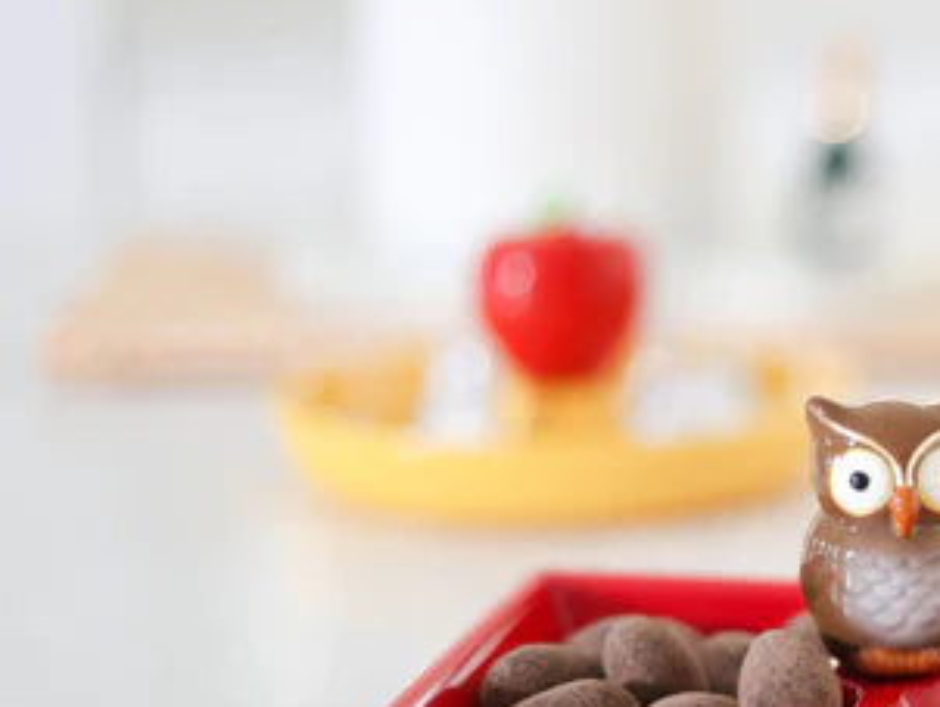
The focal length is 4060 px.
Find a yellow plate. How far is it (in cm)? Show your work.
Location: (540, 462)
Endpoints: (291, 450), (807, 456)
Apparent size = sqrt((807 - 291)^2 + (456 - 450)^2) = 516 px
Physical size: about 14.3 cm
Distance = focal length * physical size / apparent size = 4060 * 14.3 / 516 = 112.5 cm
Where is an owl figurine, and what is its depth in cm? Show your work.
Location: (891, 534)
Endpoints: (891, 403), (894, 677)
Apparent size = sqrt((894 - 891)^2 + (677 - 403)^2) = 274 px
Physical size: about 5.5 cm
Distance = focal length * physical size / apparent size = 4060 * 5.5 / 274 = 81.5 cm
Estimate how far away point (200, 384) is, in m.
1.334
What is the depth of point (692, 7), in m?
1.441
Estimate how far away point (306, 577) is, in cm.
106.5
